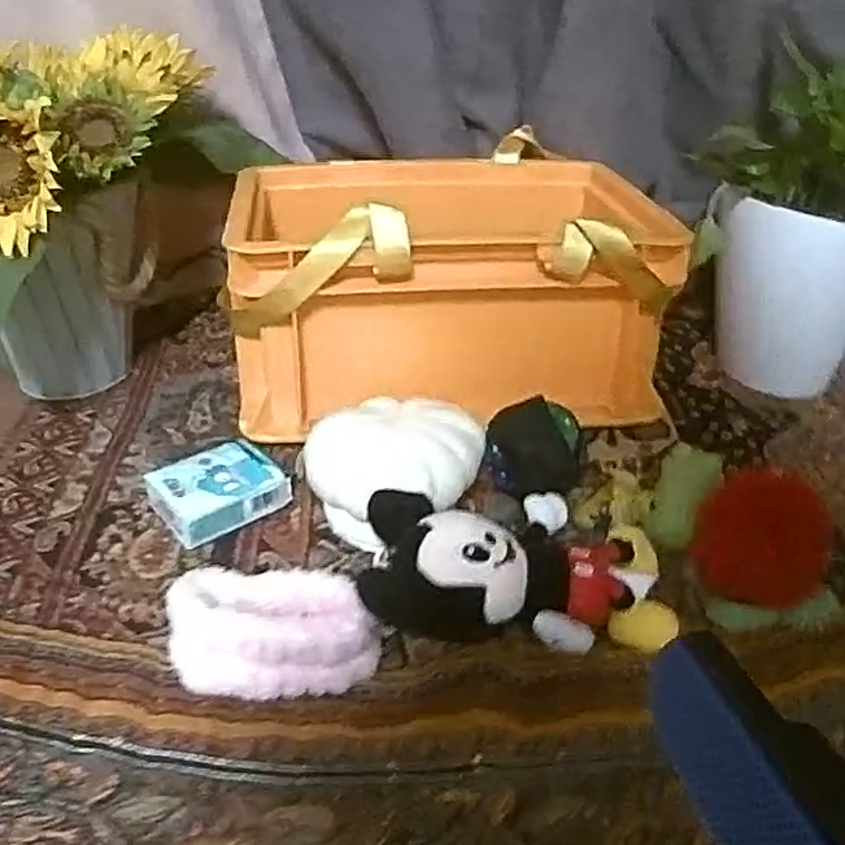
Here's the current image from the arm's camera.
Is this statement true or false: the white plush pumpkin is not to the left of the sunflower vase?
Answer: true
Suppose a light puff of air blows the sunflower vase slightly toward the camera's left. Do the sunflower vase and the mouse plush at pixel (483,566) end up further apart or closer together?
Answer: further apart
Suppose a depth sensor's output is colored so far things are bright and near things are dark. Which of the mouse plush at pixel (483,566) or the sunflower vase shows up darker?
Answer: the mouse plush
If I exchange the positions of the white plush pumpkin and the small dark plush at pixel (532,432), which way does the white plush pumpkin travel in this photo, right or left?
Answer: right
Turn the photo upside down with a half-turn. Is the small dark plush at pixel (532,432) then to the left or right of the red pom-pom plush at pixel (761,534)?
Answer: right
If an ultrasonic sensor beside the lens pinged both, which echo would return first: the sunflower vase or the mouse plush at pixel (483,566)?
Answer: the mouse plush
